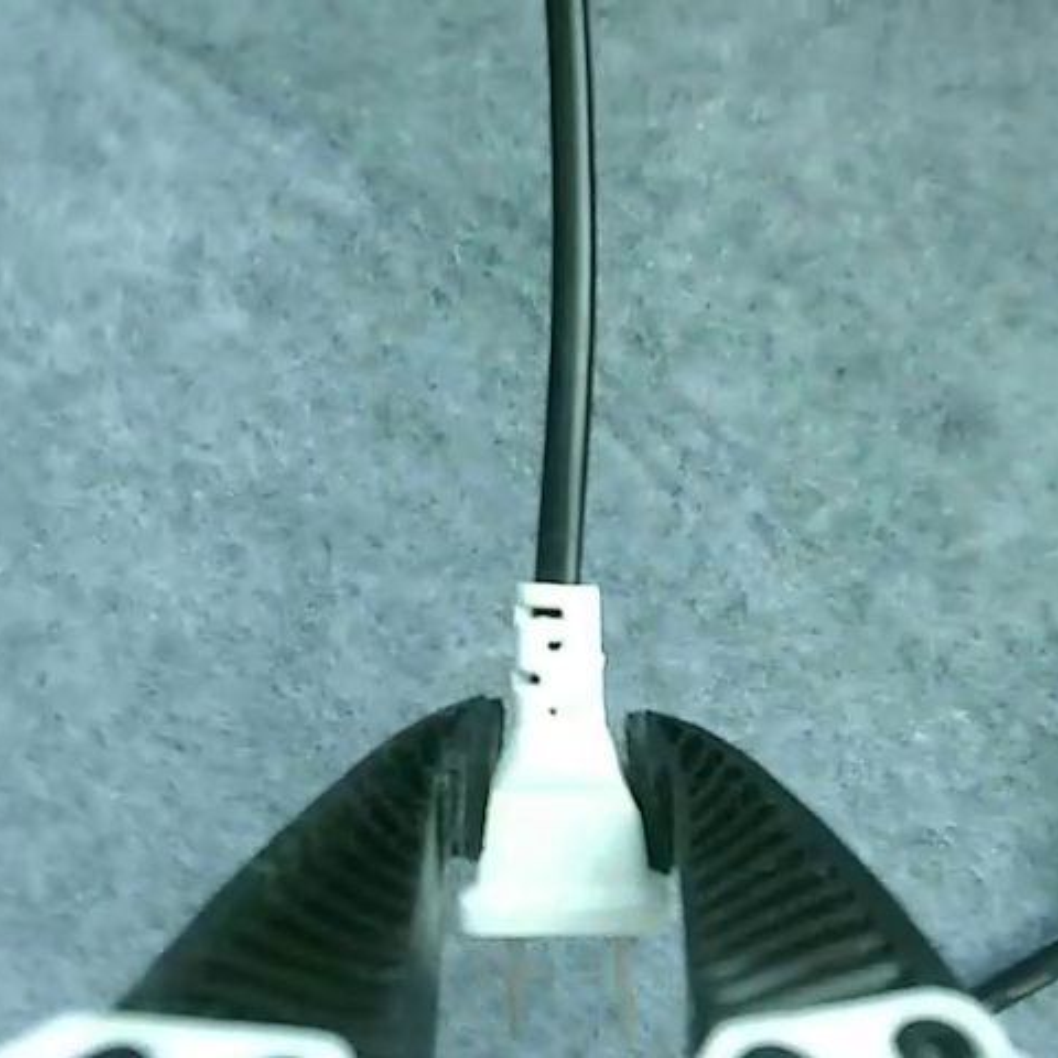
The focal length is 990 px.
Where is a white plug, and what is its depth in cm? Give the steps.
Position in the image: (565, 869)
Edges: (564, 585), (564, 935)
Span in the image = 935 - 585 = 350 px
Physical span ~ 3.9 cm
Depth = focal length * physical span / span in the image = 990 * 3.9 / 350 = 11.0 cm
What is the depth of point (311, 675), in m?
0.175
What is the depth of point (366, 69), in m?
0.168
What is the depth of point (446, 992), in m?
0.177
